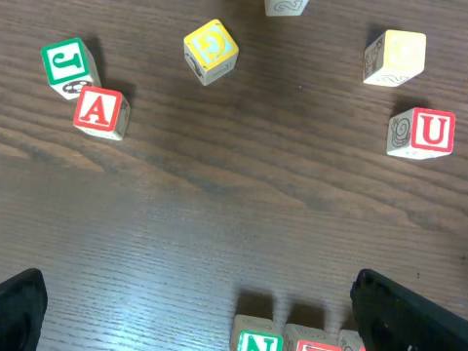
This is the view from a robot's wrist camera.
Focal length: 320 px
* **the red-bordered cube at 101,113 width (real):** 0.04m
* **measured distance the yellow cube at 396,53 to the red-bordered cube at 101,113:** 0.22m
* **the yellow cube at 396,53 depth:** 0.23m
